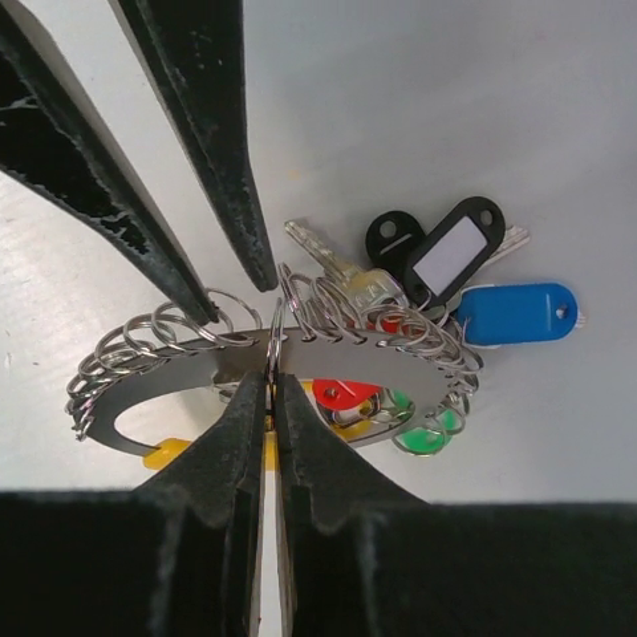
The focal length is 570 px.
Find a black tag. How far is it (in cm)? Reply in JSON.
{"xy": [449, 255], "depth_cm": 20.9}
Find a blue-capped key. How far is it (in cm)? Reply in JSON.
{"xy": [527, 312], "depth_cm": 21.5}
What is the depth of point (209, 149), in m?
0.095
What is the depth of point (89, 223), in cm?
9.7
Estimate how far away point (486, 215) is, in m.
0.211
